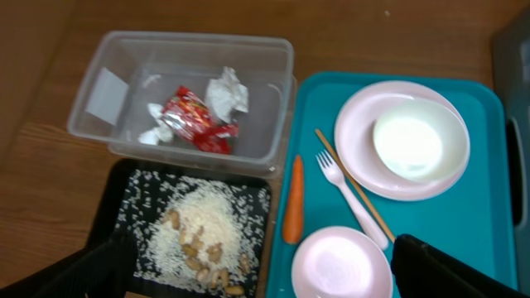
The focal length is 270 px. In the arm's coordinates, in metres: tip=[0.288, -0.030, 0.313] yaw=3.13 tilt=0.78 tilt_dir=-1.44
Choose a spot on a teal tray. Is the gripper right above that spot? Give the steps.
Teal tray: pixel (459, 220)
Where the gripper would land: (293, 240)
Offset right in the image: about 0.229 m
Offset up in the image: about 0.029 m
Image right, in the arm's axes = (cos(yaw), sin(yaw)) = (cos(3.13), sin(3.13)) = (-1.000, 0.012)
Image up, in the arm's axes = (-sin(yaw), cos(yaw)) = (-0.012, -1.000)
Move = offset right * image right + offset up * image up = 0.229 * (-1.000, 0.012) + 0.029 * (-0.012, -1.000) = (-0.229, -0.026) m
Target = tip + move = (0.288, -0.030) + (-0.229, -0.026) = (0.059, -0.056) m
Distance to move = sqrt((-0.229)^2 + (-0.026)^2) = 0.230 m
Lined up (within 0.02 m)? 0.230 >= 0.02, so no
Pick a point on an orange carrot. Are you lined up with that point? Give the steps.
Orange carrot: pixel (293, 219)
Where the gripper would land: (293, 240)
Offset right in the image: about 0.001 m
Offset up in the image: about 0.028 m
Image right, in the arm's axes = (cos(yaw), sin(yaw)) = (cos(3.13), sin(3.13)) = (-1.000, 0.012)
Image up, in the arm's axes = (-sin(yaw), cos(yaw)) = (-0.012, -1.000)
Move = offset right * image right + offset up * image up = 0.001 * (-1.000, 0.012) + 0.028 * (-0.012, -1.000) = (-0.001, -0.028) m
Target = tip + move = (0.288, -0.030) + (-0.001, -0.028) = (0.287, -0.058) m
Distance to move = sqrt((-0.001)^2 + (-0.028)^2) = 0.028 m
Lined up (within 0.02 m)? 0.028 >= 0.02, so no
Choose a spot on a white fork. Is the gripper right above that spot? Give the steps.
White fork: pixel (330, 168)
Where the gripper would land: (293, 240)
Offset right in the image: about 0.058 m
Offset up in the image: about 0.106 m
Image right, in the arm's axes = (cos(yaw), sin(yaw)) = (cos(3.13), sin(3.13)) = (-1.000, 0.012)
Image up, in the arm's axes = (-sin(yaw), cos(yaw)) = (-0.012, -1.000)
Move = offset right * image right + offset up * image up = 0.058 * (-1.000, 0.012) + 0.106 * (-0.012, -1.000) = (-0.059, -0.105) m
Target = tip + move = (0.288, -0.030) + (-0.059, -0.105) = (0.229, -0.135) m
Distance to move = sqrt((-0.059)^2 + (-0.105)^2) = 0.120 m
Lined up (within 0.02 m)? 0.120 >= 0.02, so no
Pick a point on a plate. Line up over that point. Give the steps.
Plate: pixel (382, 95)
Where the gripper would land: (293, 240)
Offset right in the image: about 0.145 m
Offset up in the image: about 0.222 m
Image right, in the arm's axes = (cos(yaw), sin(yaw)) = (cos(3.13), sin(3.13)) = (-1.000, 0.012)
Image up, in the arm's axes = (-sin(yaw), cos(yaw)) = (-0.012, -1.000)
Move = offset right * image right + offset up * image up = 0.145 * (-1.000, 0.012) + 0.222 * (-0.012, -1.000) = (-0.148, -0.220) m
Target = tip + move = (0.288, -0.030) + (-0.148, -0.220) = (0.140, -0.250) m
Distance to move = sqrt((-0.148)^2 + (-0.220)^2) = 0.265 m
Lined up to begin with (within 0.02 m)? 0.265 >= 0.02, so no
